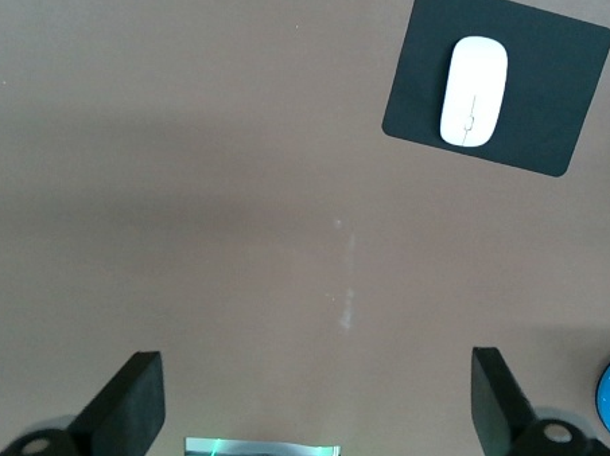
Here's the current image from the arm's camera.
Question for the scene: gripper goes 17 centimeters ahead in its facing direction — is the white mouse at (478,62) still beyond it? yes
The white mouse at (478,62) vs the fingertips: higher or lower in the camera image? In the camera image, the white mouse at (478,62) appears higher than the fingertips.
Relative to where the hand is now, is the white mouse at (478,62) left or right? Should be right.
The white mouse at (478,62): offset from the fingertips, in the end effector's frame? The gripper should go 13.4 centimeters to the right, 12.9 centimeters up and 36.4 centimeters forward.
